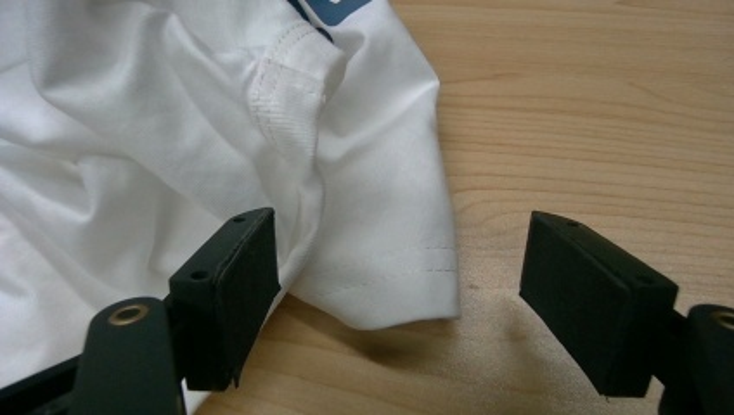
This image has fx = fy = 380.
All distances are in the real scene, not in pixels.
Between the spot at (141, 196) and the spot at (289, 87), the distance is 5.4 cm.
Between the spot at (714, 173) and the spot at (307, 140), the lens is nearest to the spot at (307, 140).
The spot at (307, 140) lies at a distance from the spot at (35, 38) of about 5.8 cm.
